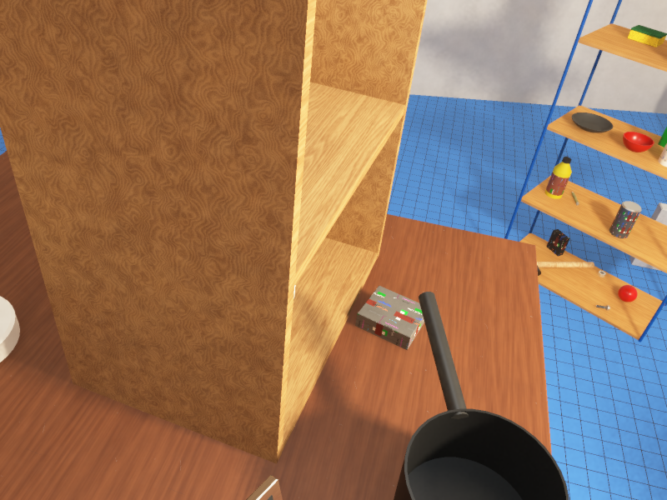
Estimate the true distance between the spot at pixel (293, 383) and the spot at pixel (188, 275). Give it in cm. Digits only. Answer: 27.9
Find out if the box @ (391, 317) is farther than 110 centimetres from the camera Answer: no
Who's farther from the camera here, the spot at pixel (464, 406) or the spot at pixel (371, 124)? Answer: spot at pixel (371, 124)
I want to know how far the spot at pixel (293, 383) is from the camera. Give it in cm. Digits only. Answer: 77.4
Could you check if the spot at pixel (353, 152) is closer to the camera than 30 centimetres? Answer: no
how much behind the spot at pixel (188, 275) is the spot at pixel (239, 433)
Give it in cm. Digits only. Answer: 13.1
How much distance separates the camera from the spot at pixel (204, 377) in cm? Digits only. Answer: 64.5
